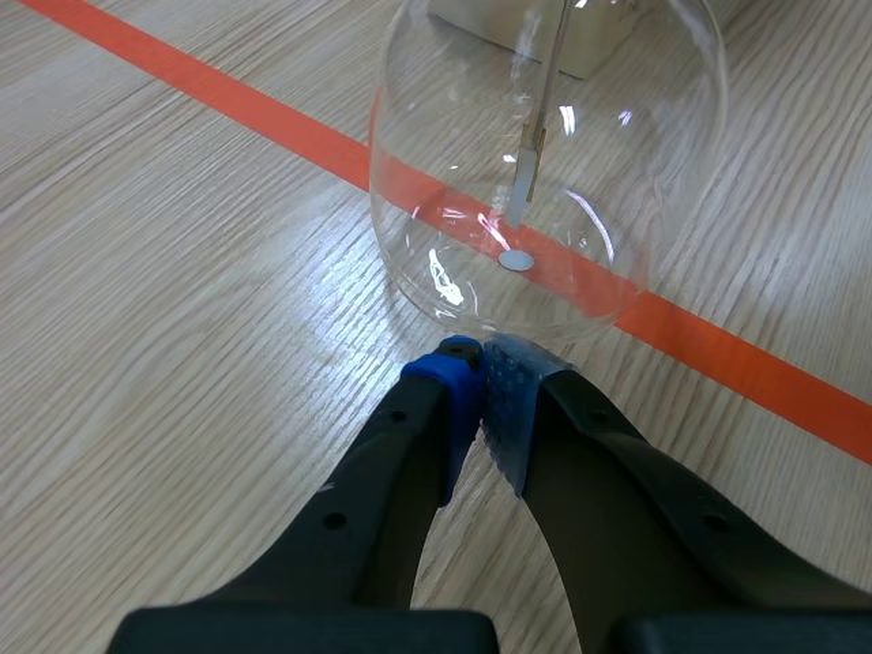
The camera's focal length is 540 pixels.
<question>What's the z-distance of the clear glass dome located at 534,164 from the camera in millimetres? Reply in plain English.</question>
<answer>The distance from the camera to the clear glass dome located at 534,164 is 209 mm.</answer>
